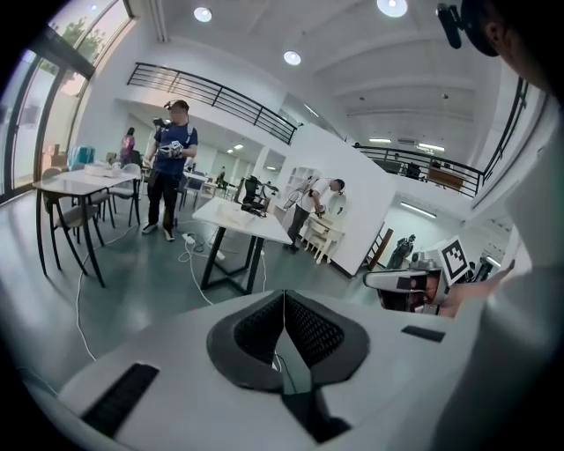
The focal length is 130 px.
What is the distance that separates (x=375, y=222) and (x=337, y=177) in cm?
138.0

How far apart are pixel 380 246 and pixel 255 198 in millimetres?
3954

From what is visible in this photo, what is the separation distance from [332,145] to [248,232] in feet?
11.694

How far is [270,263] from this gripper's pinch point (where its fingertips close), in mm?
1959

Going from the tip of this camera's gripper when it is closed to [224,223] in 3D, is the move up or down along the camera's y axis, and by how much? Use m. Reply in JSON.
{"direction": "up", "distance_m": 0.060}

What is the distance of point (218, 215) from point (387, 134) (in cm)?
862.0

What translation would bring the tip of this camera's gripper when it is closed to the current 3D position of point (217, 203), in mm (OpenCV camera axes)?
(-605, -240, 1019)

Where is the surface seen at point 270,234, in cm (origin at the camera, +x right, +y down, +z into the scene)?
(-9.3, 7.5, 95.1)

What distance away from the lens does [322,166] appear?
3.346m

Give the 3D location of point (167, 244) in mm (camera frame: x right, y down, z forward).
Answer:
(-1462, 255, 1371)

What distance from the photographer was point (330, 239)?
8.280ft

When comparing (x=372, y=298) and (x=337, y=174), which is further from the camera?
(x=337, y=174)

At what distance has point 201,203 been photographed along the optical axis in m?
3.542

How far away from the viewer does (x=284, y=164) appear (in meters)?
4.673

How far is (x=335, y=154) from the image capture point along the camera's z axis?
121.99 inches

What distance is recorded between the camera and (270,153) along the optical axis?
16.898 ft

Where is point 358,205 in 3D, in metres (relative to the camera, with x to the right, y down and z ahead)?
(1.571, -0.392, 2.557)

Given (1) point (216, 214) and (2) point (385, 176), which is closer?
(1) point (216, 214)

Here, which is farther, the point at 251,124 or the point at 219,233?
the point at 251,124

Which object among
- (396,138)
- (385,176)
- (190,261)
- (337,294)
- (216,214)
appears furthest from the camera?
(396,138)

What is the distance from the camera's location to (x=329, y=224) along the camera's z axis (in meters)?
2.948

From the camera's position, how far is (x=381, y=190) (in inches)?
88.15

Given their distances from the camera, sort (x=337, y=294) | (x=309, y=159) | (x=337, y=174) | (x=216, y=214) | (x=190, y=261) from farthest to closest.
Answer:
(x=309, y=159) > (x=337, y=174) > (x=337, y=294) > (x=190, y=261) > (x=216, y=214)

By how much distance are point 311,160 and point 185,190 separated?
11.147 ft

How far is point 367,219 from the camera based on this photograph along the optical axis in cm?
240.5

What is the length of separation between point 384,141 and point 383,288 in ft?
27.995

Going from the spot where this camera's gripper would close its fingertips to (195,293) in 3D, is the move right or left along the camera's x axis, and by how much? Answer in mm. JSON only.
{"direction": "left", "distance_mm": 798}
